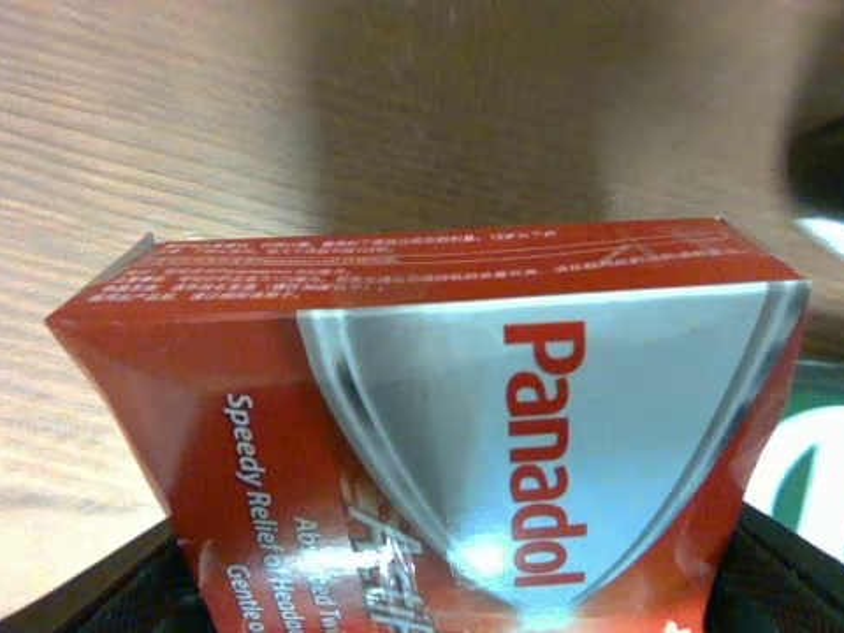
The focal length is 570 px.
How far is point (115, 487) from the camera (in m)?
0.18
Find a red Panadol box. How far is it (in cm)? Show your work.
Location: (449, 415)
Edge pixels: (132, 446), (775, 422)
Apparent size = sqrt((775 - 132)^2 + (446 - 422)^2) = 643 px
Actual size ≈ 7.1 cm
Depth = focal length * actual size / apparent size = 570 * 7.1 / 643 = 6.3 cm
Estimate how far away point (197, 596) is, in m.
0.08
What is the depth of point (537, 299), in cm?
5.6
